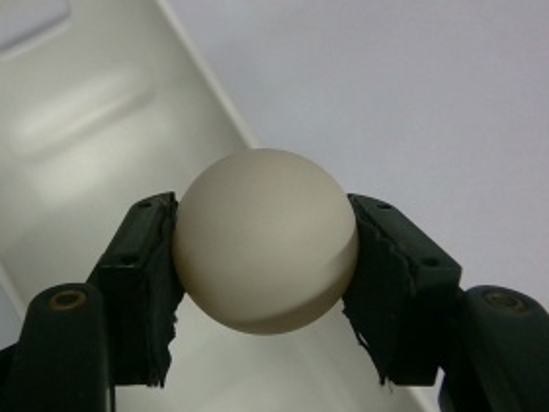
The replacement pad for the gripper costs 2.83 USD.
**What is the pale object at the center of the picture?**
A smooth ball

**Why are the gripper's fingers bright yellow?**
The gripper's fingers are not bright yellow; they are black.

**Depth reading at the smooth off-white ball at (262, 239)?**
86 millimeters

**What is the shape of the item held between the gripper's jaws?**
Round

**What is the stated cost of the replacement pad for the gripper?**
The replacement pad costs 2.83 USD.

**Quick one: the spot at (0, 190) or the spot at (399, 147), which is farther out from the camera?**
The spot at (399, 147)

